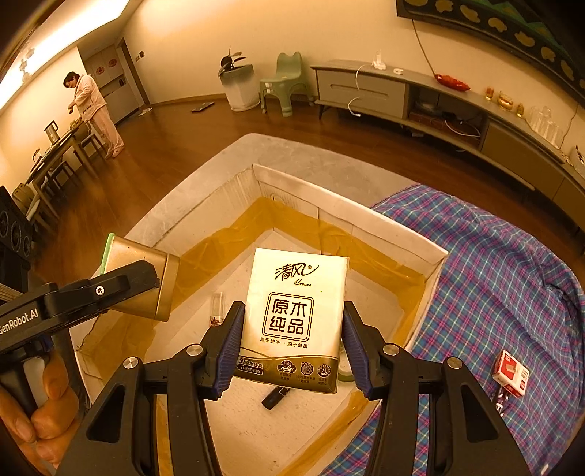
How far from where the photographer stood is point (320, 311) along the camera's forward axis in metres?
0.10

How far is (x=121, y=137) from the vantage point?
8.692ft

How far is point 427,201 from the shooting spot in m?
0.31

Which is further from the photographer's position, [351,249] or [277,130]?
[277,130]

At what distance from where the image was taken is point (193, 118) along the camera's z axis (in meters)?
2.05

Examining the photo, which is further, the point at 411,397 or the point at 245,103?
the point at 245,103

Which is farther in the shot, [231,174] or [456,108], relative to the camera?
[456,108]

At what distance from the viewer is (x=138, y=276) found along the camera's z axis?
0.353 ft

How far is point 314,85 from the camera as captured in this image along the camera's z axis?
4.953 feet

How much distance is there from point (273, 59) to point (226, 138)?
898 millimetres

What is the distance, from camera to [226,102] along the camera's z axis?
7.082 feet

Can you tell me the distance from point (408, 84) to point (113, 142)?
129.95 inches

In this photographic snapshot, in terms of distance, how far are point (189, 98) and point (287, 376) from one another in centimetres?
378.5

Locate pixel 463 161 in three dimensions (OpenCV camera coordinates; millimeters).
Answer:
(1069, -539, 1024)

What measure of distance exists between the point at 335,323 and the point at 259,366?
42mm

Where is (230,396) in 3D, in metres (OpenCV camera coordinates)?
(-0.071, 0.169, 0.209)

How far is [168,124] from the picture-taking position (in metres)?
2.21
